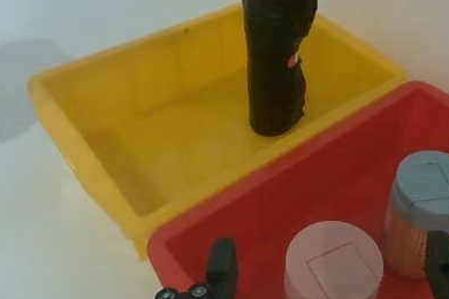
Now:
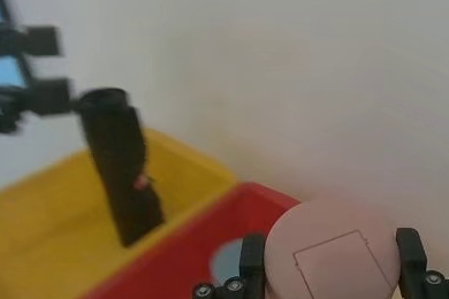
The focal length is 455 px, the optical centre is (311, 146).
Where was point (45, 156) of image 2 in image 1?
[159, 20]
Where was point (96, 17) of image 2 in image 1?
out of view
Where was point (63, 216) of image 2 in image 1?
[187, 87]
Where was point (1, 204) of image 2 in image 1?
[129, 62]
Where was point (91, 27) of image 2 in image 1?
out of view
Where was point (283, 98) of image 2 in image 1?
out of view
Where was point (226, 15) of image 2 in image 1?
out of view
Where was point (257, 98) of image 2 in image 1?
out of view
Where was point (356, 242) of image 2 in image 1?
moved
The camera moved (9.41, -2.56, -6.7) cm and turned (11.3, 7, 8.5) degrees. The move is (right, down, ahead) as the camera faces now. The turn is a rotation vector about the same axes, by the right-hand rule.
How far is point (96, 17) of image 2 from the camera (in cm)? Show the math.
Match in image 1: out of view, so can't triangulate
Depth by eye ≈ 59.0 cm
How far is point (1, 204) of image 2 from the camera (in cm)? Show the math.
Match in image 1: (129, 62)
Lens distortion: too large to triangulate
Depth by eye ≈ 42.4 cm
